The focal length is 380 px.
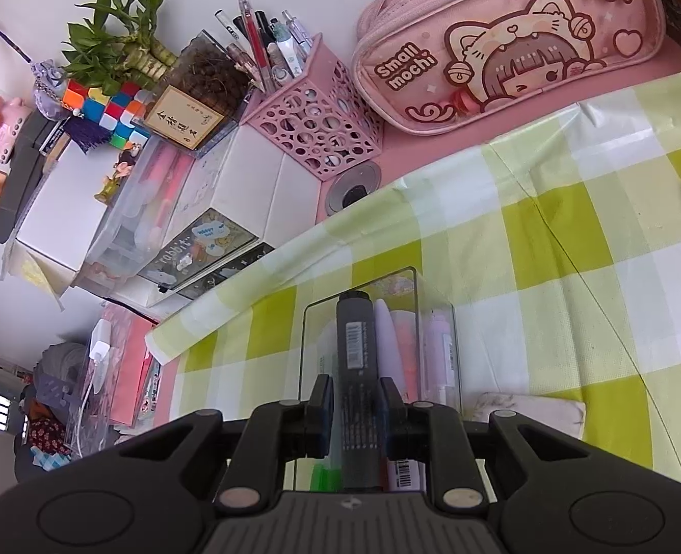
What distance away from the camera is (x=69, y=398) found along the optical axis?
0.571 m

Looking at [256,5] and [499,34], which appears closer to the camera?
[499,34]

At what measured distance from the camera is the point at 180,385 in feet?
1.226

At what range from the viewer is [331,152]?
316mm

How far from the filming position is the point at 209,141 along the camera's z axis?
30.7cm

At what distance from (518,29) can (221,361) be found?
354mm

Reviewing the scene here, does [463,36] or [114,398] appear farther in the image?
[114,398]

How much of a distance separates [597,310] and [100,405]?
2.190 feet

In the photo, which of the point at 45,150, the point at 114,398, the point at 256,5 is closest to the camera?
the point at 256,5

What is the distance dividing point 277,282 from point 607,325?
23.1cm

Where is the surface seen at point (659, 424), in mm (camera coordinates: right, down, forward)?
(131, 58, 105)

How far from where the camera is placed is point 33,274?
274 millimetres

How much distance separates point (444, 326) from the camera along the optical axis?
0.617ft

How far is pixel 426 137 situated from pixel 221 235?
0.573ft

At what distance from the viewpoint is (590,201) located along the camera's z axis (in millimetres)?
170

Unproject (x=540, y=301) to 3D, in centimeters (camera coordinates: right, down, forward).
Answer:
(9.9, 1.1, 17.0)

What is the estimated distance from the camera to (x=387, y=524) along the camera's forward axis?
0.049m

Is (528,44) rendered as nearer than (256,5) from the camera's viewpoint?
Yes

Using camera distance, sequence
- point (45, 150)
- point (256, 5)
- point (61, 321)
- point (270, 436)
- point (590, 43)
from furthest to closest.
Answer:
point (61, 321) → point (45, 150) → point (256, 5) → point (590, 43) → point (270, 436)

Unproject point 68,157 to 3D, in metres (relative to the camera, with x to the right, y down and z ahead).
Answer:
(-0.258, -0.116, 0.279)

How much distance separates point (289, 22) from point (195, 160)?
0.504 feet

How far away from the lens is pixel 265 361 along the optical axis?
293 millimetres

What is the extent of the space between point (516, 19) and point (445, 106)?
0.272 ft
